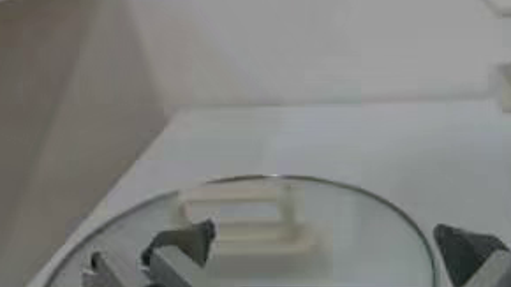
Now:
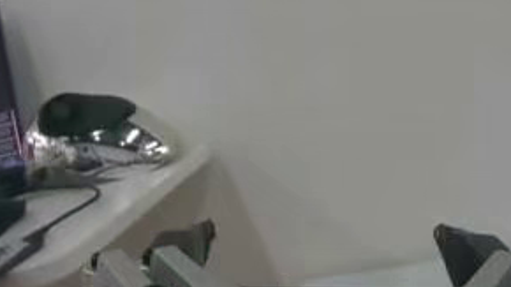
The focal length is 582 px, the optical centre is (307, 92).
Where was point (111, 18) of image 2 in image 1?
out of view
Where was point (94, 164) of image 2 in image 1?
out of view
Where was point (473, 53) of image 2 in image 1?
out of view
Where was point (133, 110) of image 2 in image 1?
out of view
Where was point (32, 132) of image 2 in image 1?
out of view
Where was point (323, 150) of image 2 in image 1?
out of view
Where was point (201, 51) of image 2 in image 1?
out of view
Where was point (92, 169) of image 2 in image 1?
out of view
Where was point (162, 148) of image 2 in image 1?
out of view
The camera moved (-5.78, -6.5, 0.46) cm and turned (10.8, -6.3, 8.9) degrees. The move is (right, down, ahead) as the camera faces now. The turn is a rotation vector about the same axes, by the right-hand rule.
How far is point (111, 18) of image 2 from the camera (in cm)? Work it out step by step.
In image 1: out of view, so can't triangulate
Estimated depth ≈ 78.4 cm
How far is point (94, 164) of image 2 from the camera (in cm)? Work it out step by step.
In image 1: out of view, so can't triangulate
Estimated depth ≈ 72.6 cm
